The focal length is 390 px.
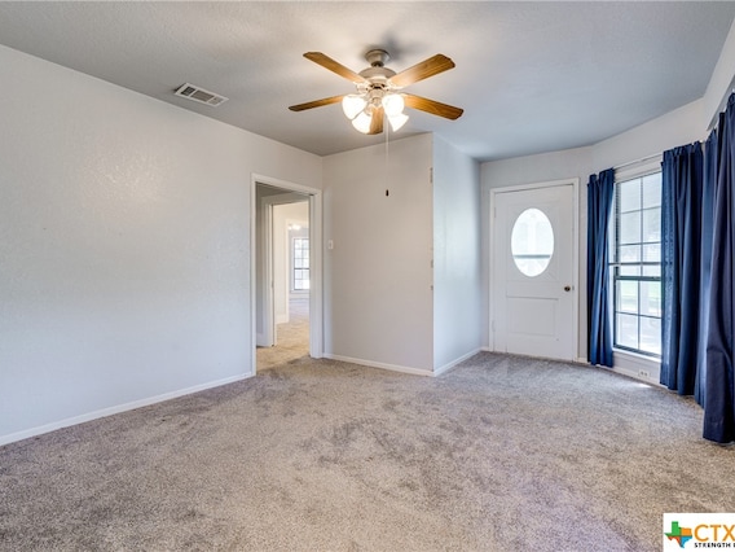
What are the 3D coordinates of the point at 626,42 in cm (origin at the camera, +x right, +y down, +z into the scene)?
(163, -147, 246)

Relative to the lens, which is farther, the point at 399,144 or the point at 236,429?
the point at 399,144

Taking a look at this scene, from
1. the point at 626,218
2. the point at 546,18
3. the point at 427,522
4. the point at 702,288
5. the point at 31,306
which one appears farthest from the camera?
the point at 626,218

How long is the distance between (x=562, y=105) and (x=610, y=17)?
1.26 m

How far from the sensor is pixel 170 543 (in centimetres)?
165

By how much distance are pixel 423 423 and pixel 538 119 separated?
3019 mm

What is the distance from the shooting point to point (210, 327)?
376 centimetres

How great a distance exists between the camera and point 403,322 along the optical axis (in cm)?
435

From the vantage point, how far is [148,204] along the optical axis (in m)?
3.26

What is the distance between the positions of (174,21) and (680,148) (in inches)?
161

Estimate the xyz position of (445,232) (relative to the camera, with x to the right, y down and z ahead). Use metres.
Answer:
(0.89, -0.50, 4.43)

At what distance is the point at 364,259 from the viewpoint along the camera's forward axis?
463cm

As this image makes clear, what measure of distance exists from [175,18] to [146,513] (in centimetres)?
266

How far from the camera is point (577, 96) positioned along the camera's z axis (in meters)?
3.25

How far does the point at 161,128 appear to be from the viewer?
11.0 feet

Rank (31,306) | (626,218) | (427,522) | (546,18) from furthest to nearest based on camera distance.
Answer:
1. (626,218)
2. (31,306)
3. (546,18)
4. (427,522)

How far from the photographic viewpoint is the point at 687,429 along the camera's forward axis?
2.78 m

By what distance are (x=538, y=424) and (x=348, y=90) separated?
2961 millimetres

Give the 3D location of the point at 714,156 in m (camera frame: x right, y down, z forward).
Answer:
(2.51, -0.87, 2.83)

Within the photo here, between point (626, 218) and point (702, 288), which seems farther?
point (626, 218)

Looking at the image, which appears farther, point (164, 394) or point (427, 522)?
point (164, 394)

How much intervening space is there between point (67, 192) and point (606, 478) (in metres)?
3.95

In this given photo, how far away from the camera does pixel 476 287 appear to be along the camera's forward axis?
5.33 meters
